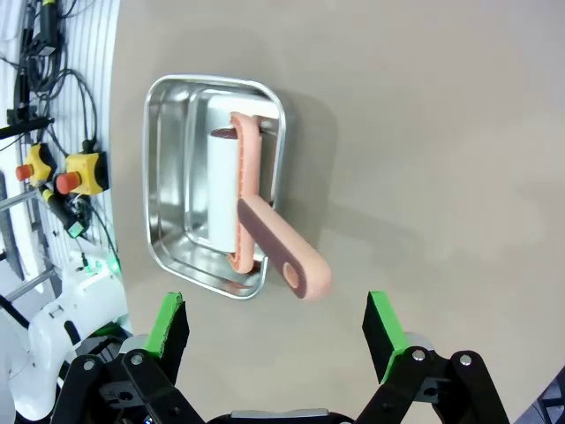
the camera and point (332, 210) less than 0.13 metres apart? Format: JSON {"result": false}
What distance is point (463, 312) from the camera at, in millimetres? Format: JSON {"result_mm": 265}
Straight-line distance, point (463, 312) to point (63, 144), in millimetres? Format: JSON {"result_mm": 806}
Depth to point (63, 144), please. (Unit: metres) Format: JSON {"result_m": 0.606}
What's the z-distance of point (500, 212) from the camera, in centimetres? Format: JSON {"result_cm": 22.5}
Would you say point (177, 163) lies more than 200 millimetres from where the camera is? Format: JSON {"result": true}
